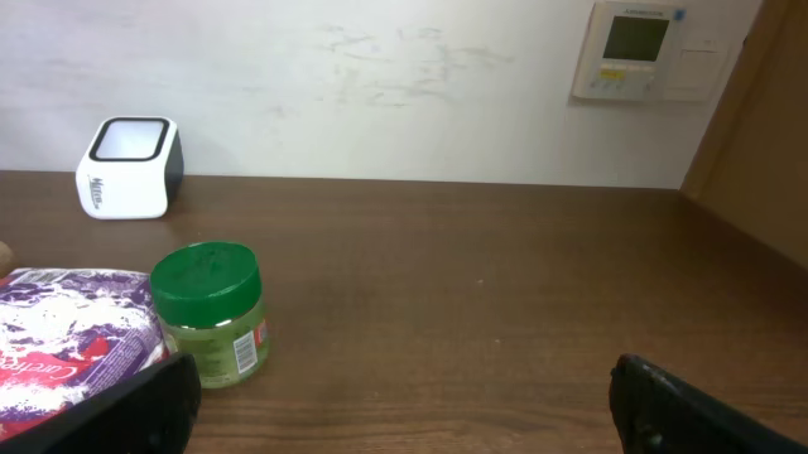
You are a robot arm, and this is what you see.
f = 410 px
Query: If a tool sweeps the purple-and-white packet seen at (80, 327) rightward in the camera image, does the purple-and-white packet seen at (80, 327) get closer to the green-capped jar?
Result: yes
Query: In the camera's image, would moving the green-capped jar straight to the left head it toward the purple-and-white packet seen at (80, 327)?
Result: yes
